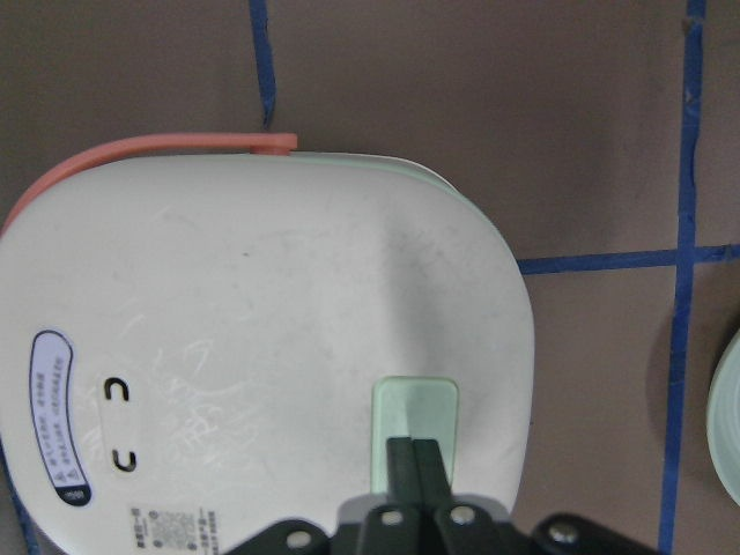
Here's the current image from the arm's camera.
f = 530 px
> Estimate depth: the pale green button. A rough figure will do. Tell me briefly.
Maybe 161 millimetres.
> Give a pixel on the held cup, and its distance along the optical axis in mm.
I can't find the held cup in this picture.
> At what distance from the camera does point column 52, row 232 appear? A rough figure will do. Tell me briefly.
Approximately 160 millimetres.
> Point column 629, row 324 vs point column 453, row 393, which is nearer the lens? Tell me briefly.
That's point column 453, row 393.
